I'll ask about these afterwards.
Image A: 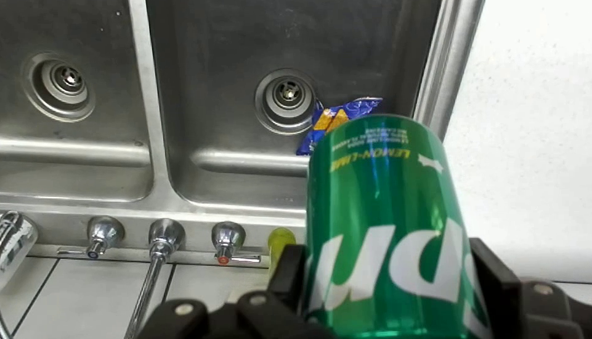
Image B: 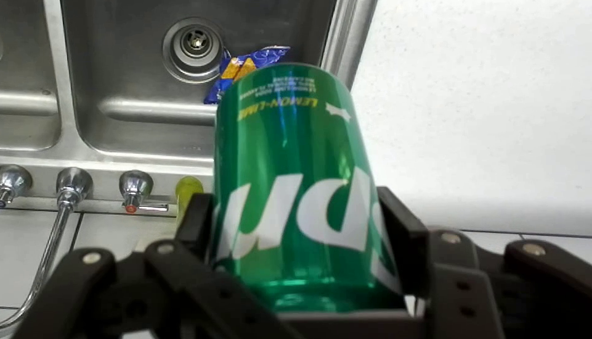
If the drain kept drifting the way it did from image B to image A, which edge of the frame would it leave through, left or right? right
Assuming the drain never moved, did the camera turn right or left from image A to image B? right
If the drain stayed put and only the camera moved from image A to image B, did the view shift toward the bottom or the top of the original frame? the bottom
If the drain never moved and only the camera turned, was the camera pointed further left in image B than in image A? no
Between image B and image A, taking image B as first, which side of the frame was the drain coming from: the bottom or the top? the top
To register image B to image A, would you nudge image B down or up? down
